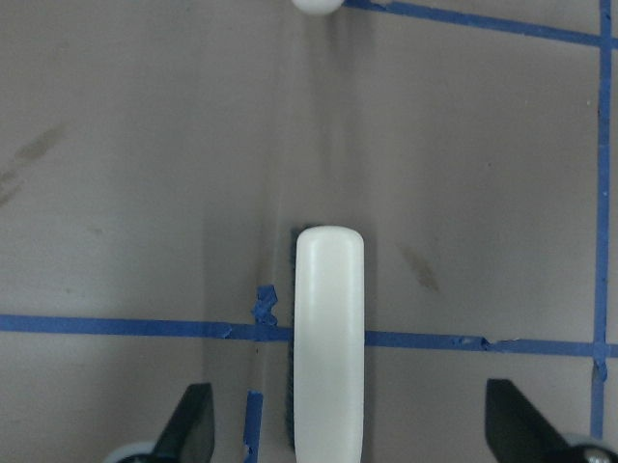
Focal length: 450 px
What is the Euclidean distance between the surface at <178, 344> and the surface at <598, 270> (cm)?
I get 30.1 cm.

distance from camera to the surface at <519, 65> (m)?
I'd say 0.332 m.

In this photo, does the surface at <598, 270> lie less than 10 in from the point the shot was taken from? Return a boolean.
false

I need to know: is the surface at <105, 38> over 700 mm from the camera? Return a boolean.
false

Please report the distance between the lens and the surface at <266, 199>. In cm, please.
Depth: 29.7 cm.

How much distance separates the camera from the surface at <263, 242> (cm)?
Somewhere near 29.4 cm.

